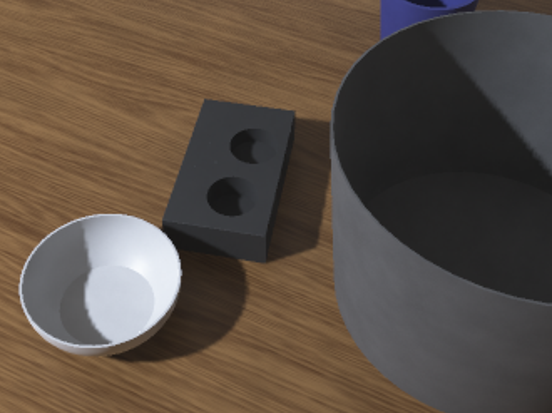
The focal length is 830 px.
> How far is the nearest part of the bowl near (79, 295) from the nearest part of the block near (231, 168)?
Approximately 0.010 m.
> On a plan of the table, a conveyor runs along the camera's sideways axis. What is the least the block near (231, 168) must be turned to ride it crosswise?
Approximately 9 degrees.
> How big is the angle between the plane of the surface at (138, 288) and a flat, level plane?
Approximately 0 degrees.
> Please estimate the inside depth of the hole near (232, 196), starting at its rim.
Approximately 0.020 m.
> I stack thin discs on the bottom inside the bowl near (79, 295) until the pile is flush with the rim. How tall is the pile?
Approximately 0.033 m.
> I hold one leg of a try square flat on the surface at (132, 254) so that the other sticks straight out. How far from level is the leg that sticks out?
Approximately 45 degrees.
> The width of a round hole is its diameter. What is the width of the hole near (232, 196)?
Approximately 0.037 m.
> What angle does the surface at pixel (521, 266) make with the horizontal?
Approximately 0 degrees.
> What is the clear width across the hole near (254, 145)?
Approximately 0.037 m.
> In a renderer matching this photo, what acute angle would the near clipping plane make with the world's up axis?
Approximately 50 degrees.
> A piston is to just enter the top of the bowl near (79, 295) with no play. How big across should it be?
Approximately 0.102 m.
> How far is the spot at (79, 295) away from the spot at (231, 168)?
Approximately 0.142 m.
